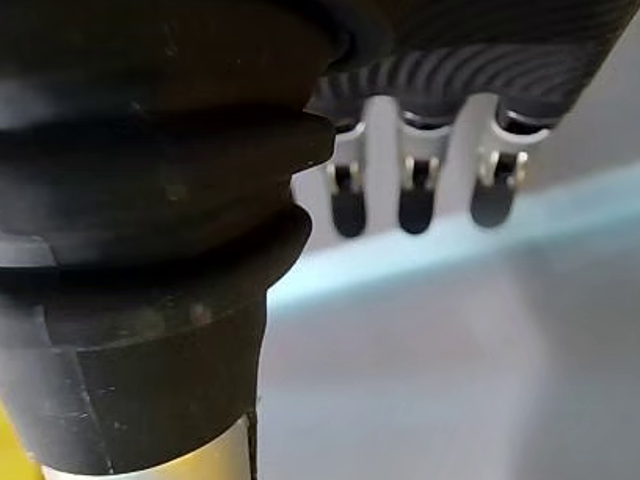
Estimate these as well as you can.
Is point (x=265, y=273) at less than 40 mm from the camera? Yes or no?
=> No.
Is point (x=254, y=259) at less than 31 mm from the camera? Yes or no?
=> No.
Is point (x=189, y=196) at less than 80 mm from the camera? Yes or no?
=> Yes.
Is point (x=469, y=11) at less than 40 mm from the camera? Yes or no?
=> No.
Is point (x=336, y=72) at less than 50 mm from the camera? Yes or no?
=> No.
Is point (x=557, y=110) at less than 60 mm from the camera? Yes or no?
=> No.
